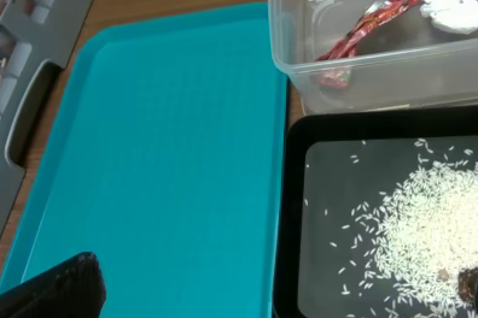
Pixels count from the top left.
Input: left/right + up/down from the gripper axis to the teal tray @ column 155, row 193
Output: left by 145mm, down by 164mm
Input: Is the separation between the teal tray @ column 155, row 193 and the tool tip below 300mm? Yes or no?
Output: no
